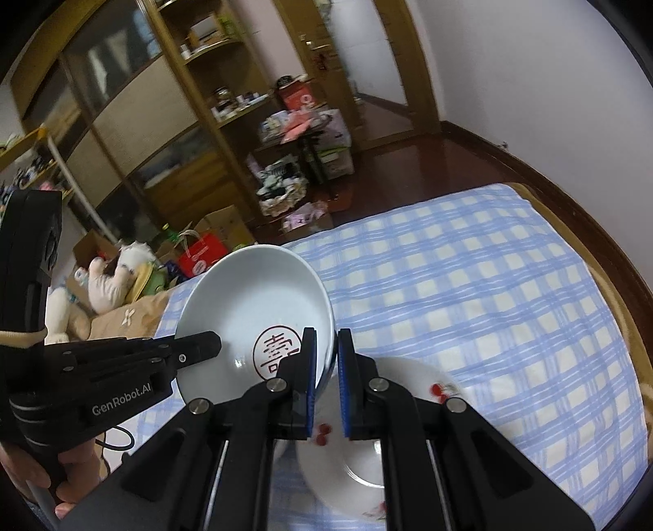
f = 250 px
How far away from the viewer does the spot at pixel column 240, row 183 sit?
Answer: 1.332 meters, roughly.
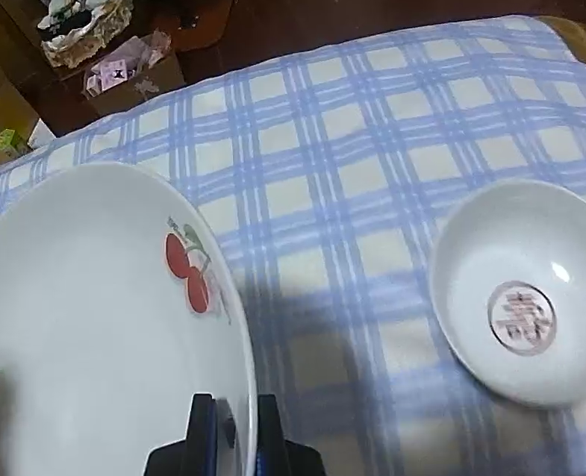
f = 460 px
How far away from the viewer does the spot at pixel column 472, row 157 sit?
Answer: 0.291 meters, roughly.
